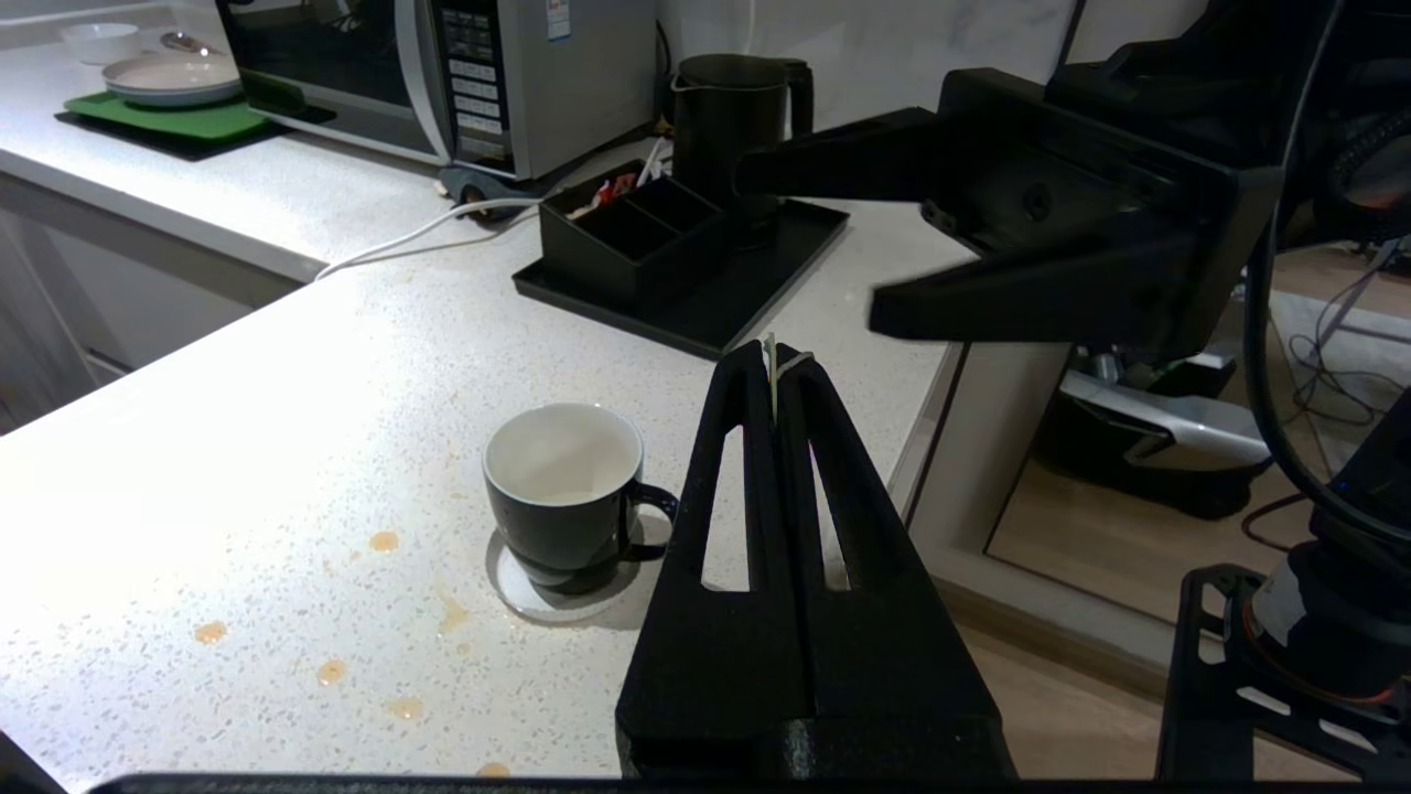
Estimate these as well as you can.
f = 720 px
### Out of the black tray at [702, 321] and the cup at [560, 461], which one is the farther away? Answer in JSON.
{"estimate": "black tray"}

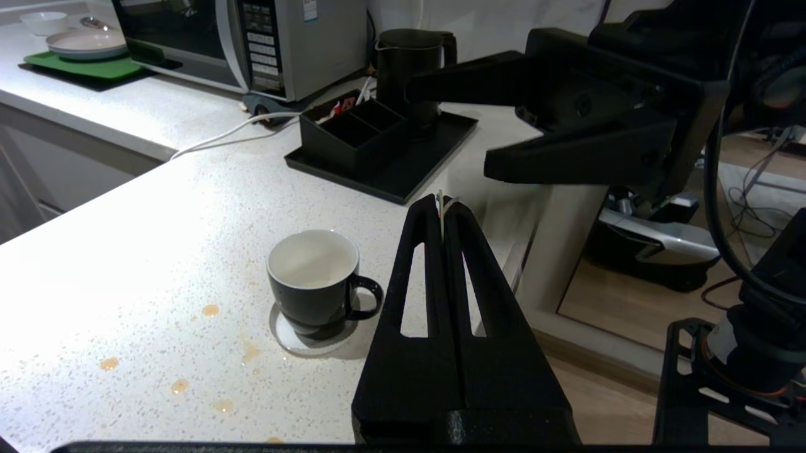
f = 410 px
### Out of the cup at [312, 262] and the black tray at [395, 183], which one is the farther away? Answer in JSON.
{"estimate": "black tray"}

